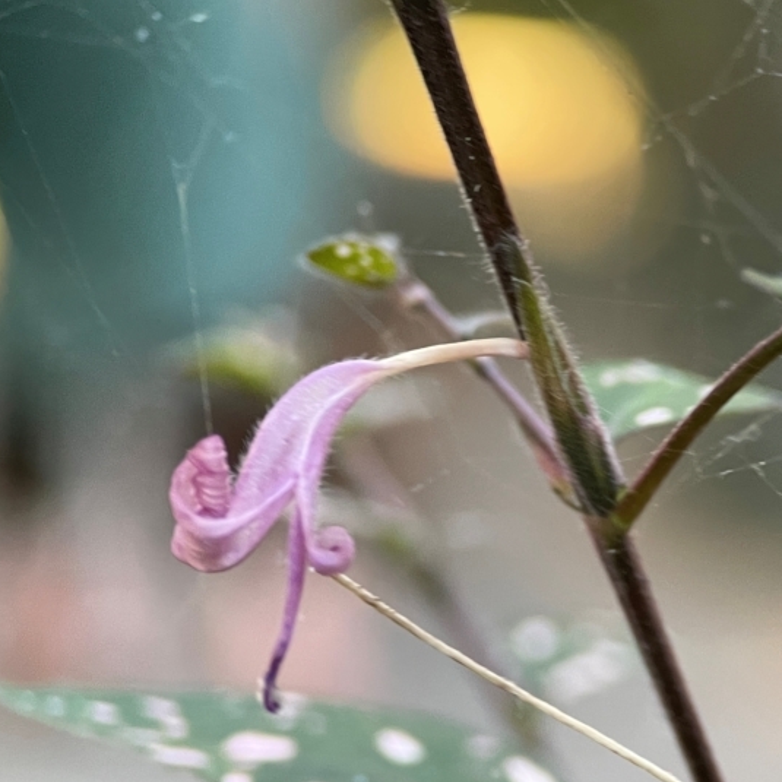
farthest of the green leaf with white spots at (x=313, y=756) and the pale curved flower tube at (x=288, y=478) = The green leaf with white spots
